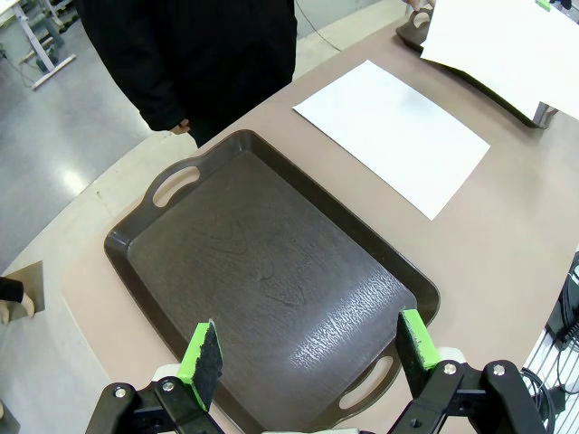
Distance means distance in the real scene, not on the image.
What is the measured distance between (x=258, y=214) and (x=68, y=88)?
2561 millimetres

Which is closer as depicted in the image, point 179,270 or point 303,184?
point 179,270

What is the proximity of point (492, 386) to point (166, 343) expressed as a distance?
1.158ft

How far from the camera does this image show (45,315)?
4.210ft

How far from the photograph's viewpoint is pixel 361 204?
1.449ft

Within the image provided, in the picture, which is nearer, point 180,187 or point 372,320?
point 372,320

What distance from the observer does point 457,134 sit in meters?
0.493

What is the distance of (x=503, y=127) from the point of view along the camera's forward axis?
50.3cm

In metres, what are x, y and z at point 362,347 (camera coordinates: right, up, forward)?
(0.078, -0.132, 0.358)

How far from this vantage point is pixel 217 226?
42.6 cm

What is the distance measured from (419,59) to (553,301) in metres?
0.520

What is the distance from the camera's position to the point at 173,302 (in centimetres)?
38.6

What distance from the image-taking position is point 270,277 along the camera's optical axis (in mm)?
396

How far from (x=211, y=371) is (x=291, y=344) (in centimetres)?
25.9

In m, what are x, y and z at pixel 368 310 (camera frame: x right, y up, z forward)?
(0.087, -0.092, 0.375)

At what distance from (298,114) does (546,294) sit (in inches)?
19.04

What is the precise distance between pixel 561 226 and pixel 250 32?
0.681 m

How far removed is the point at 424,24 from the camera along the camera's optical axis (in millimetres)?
622

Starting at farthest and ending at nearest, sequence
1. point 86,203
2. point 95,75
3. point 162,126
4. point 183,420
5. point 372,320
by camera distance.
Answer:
point 95,75
point 86,203
point 162,126
point 372,320
point 183,420

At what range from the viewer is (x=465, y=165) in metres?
0.467

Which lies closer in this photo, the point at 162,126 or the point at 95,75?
the point at 162,126

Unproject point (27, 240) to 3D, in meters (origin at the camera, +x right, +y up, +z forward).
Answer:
(-1.552, -0.036, 1.442)

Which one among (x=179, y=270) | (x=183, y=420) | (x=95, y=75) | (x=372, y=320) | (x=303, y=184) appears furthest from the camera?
(x=95, y=75)
